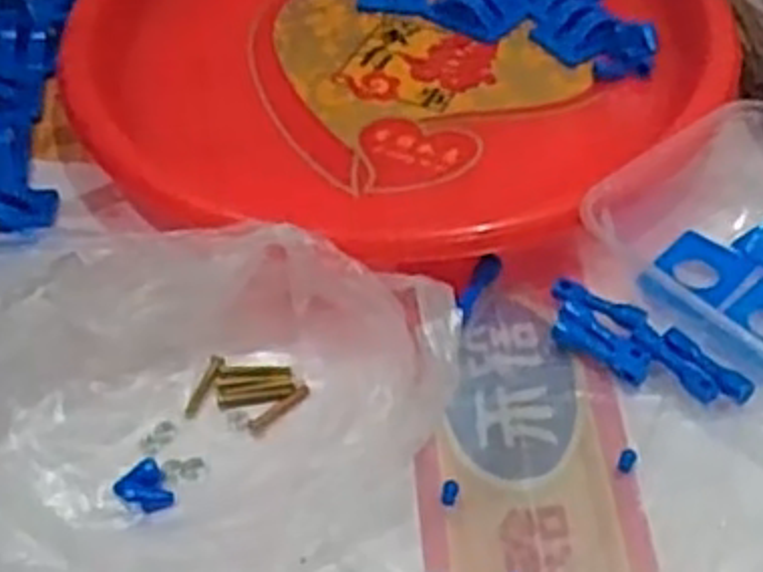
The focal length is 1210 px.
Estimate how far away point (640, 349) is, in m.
0.432
